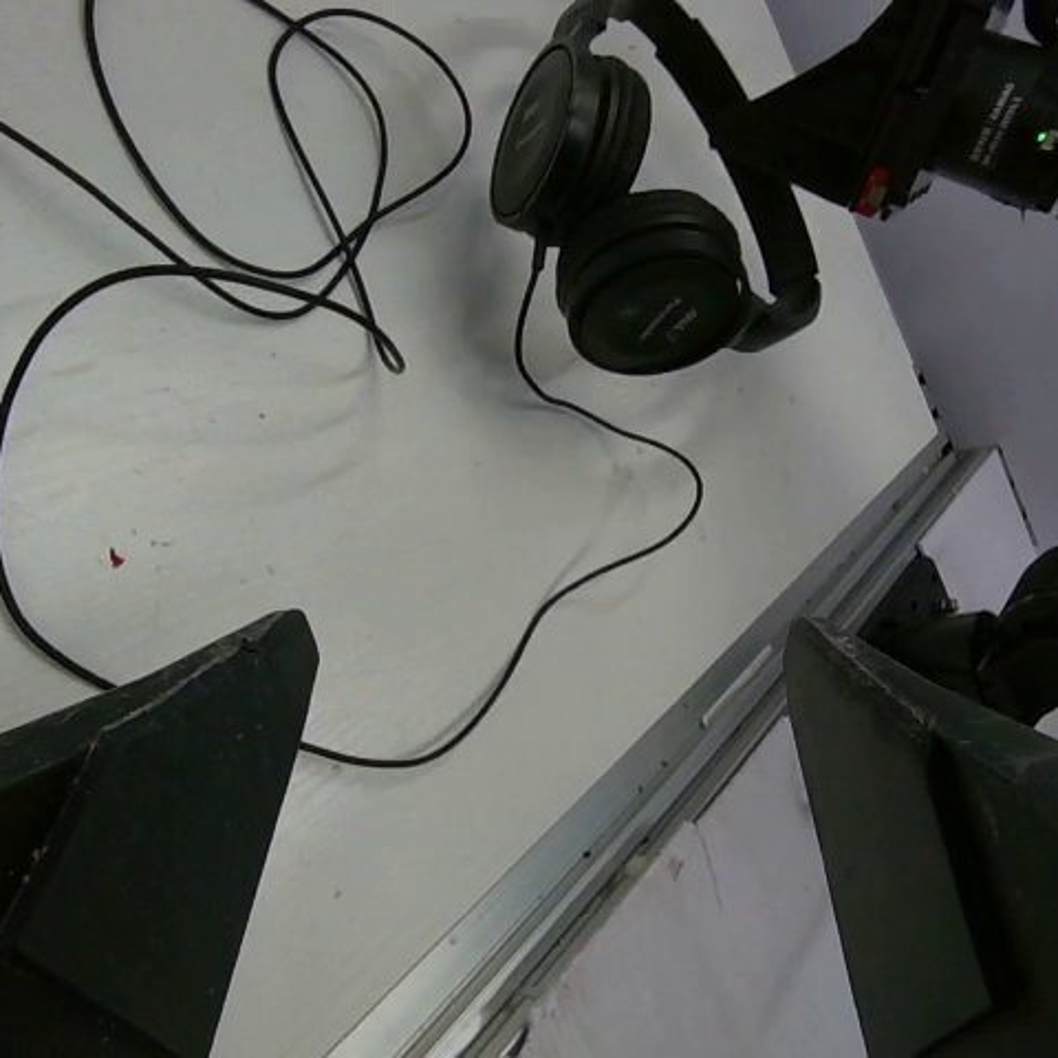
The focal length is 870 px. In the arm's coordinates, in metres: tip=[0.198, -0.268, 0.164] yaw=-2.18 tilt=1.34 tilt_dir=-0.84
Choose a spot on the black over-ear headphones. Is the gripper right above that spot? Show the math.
Black over-ear headphones: at (653, 287)
Spot straight below the gripper: (203, 722)
Offset right in the image ≈ 0.093 m
Offset up in the image ≈ 0.147 m
Image right, in the arm's axes = (cos(yaw), sin(yaw)) = (cos(-2.18), sin(-2.18)) = (-0.572, -0.820)
Image up, in the arm's axes = (-sin(yaw), cos(yaw)) = (0.820, -0.572)
Move = offset right × image right + offset up × image up = 0.093 × (-0.572, -0.820) + 0.147 × (0.820, -0.572) = (0.067, -0.160) m
New position = tip + move = (0.198, -0.268) + (0.067, -0.160) = (0.265, -0.428) m
Length of the move = √(0.067² + (-0.160)²) = 0.173 m
Lined up (within 0.02 m)? 0.173 ≥ 0.02, so no
